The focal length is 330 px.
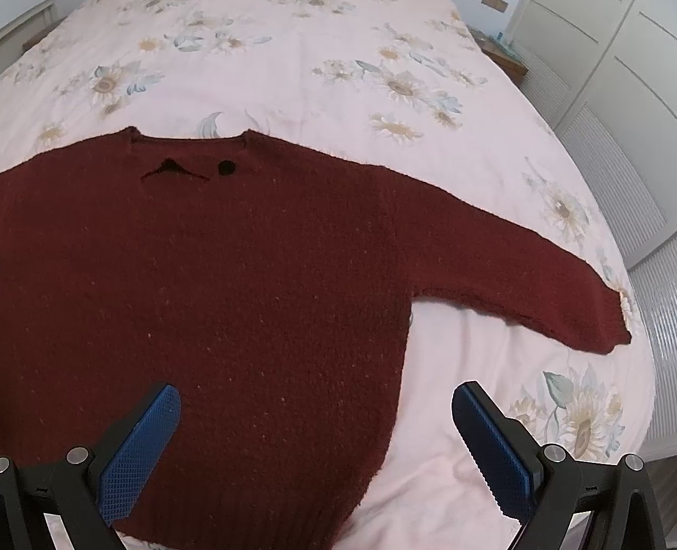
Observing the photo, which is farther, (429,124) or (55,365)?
(429,124)

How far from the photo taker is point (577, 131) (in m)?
1.150

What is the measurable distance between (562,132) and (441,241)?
4.993ft

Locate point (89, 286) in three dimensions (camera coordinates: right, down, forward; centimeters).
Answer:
(-23.8, 0.8, 24.7)

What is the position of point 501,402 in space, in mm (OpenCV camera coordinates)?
(176, 133, 298)

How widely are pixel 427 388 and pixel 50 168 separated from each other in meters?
0.546

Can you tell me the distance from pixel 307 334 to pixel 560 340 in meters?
0.326

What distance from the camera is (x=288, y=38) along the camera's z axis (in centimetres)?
60.1

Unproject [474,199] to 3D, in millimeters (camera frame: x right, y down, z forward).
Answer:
(195, -109, 431)

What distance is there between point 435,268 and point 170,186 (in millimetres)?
304

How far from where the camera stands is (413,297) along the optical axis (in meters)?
0.329

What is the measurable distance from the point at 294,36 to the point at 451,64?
0.426 metres

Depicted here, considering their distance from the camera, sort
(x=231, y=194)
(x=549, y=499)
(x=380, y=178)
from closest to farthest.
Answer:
(x=549, y=499) → (x=231, y=194) → (x=380, y=178)

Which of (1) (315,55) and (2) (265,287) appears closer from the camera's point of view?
(2) (265,287)

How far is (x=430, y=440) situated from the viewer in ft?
0.881

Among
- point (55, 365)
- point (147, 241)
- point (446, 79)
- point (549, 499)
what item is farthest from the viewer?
point (446, 79)

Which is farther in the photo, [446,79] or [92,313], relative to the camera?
[446,79]

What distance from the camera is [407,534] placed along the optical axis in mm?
210

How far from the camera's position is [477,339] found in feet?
1.074

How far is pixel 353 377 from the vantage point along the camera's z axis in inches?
10.21

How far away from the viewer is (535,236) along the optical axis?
414mm

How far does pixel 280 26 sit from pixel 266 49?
18.6cm

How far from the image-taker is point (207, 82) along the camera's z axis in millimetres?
459
